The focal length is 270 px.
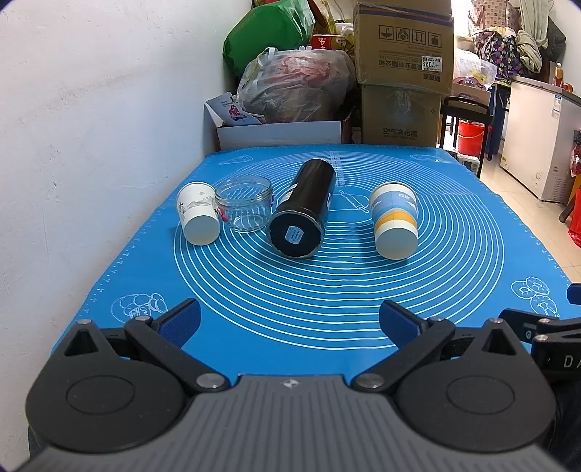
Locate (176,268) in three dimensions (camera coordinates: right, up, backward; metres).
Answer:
(-0.156, -0.043, -0.338)

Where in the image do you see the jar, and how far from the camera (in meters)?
(244, 203), 0.379 meters

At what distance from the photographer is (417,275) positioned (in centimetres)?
29.6

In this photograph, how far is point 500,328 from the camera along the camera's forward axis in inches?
2.89

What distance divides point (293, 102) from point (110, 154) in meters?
0.545

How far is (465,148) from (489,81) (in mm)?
1687

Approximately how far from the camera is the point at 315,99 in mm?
732

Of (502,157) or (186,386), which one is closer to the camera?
(186,386)

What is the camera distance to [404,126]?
0.735 meters

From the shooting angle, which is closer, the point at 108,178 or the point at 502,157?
the point at 108,178

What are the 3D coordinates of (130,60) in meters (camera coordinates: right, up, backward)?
(-0.308, 0.334, -0.364)

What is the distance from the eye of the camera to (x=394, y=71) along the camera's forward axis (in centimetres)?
57.9

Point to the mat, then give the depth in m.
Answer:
(454, 232), 0.358 m

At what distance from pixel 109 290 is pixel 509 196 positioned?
214.2 cm

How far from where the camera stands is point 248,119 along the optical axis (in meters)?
0.720

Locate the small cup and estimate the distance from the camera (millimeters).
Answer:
[198, 214], 348 millimeters

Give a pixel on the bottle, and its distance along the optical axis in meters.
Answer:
[305, 211], 0.309 meters

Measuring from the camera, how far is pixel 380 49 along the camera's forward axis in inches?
21.62

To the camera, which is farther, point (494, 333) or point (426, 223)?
point (426, 223)

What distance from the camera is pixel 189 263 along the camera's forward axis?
34.5cm

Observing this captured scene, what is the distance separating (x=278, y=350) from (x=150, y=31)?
0.636 meters
